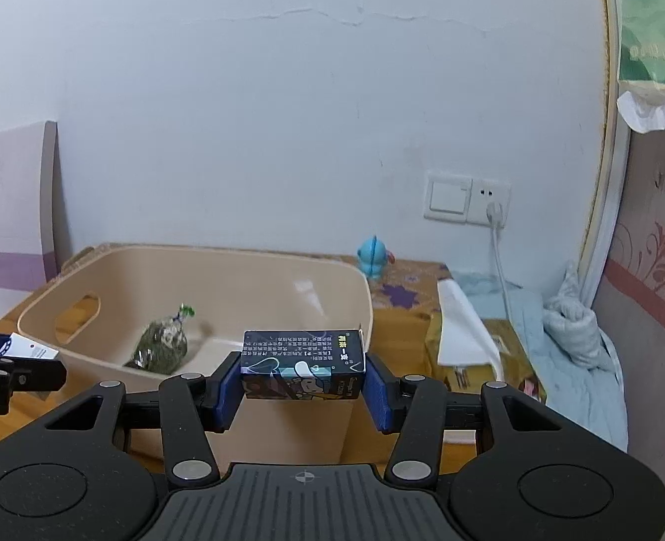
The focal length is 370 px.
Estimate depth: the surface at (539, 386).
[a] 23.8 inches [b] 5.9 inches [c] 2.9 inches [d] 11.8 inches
[d] 11.8 inches
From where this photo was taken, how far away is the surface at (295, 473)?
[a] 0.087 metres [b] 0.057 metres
[b] 0.057 metres
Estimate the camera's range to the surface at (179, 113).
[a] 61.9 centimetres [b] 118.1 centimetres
[a] 61.9 centimetres
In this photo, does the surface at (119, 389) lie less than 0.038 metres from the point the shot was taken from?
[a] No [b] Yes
[a] No
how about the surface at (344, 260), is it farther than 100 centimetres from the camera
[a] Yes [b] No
[b] No
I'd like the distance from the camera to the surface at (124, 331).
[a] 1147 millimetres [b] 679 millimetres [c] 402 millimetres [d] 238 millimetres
[c] 402 millimetres
